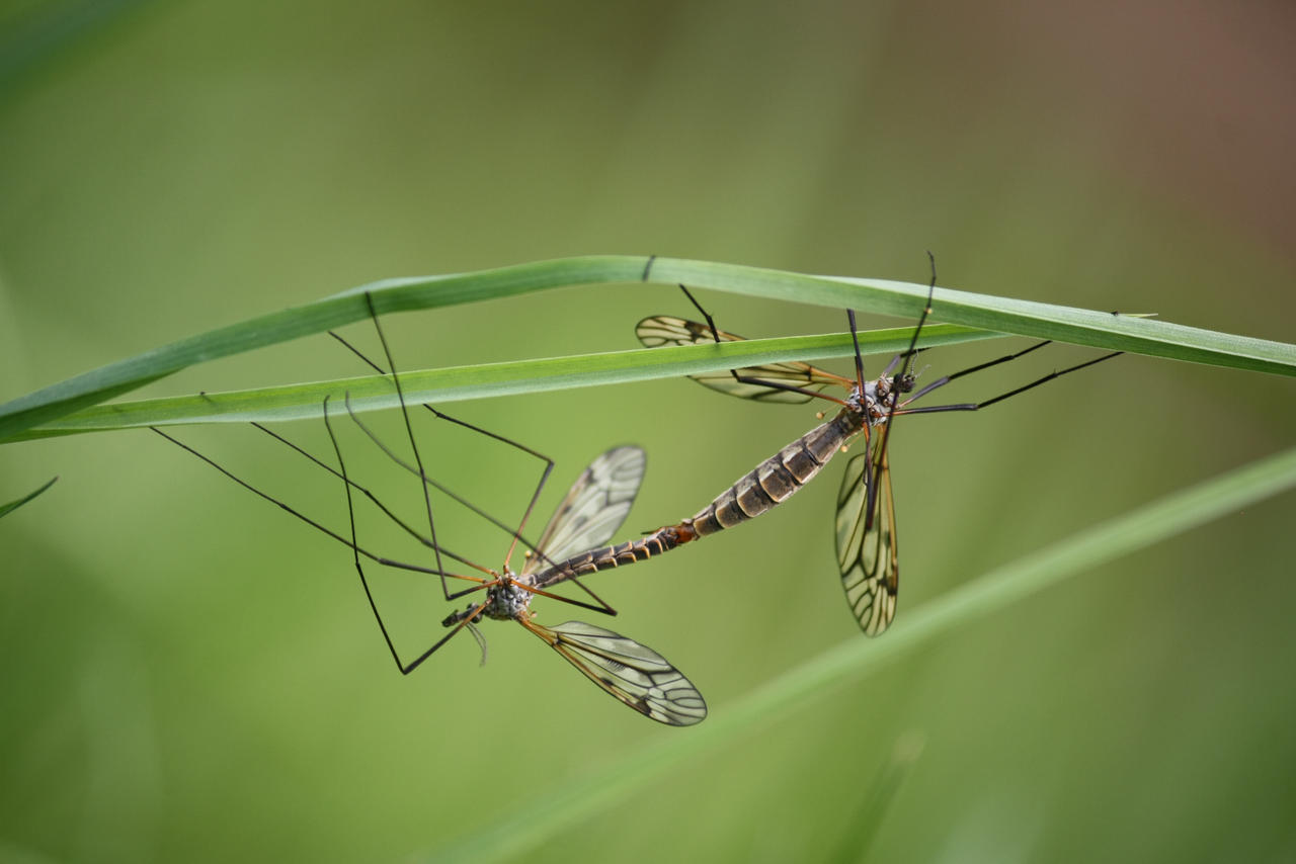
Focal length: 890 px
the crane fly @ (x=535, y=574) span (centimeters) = 4.0
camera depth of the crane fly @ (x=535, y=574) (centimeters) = 6.1
